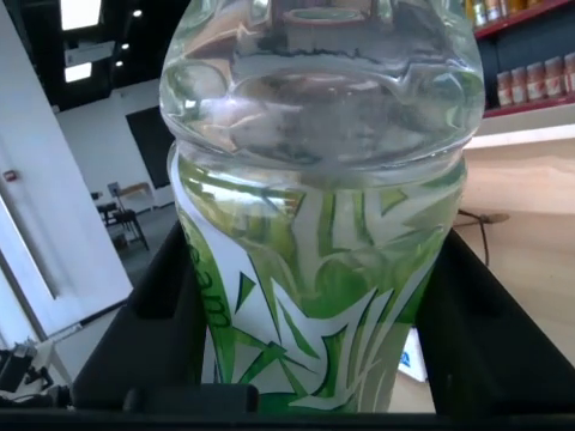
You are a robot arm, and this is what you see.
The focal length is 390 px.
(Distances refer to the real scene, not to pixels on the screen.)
- Calculate the distance from the point at (563, 72) to the point at (488, 237).
- 138.7 centimetres
- Measure how far the point at (551, 133) and the point at (509, 64) are from each other.
- 160.1 centimetres
- What's the range from the camera to the point at (488, 237)?
- 71.3 centimetres
- Depth ordering question: the point at (537, 77) in front of the point at (488, 207) relative to the camera? Return a boolean.
- False
- How much distance separates the camera from the point at (509, 64)?
- 190.5 centimetres
- Is the point at (515, 155) out past 100 centimetres from the camera? Return a boolean.
- False
- How distant is the point at (488, 207) from the point at (537, 77)?
- 123.0 centimetres
- Which lies at a shorter distance from the camera: the point at (563, 72) or the point at (551, 133)?
- The point at (551, 133)
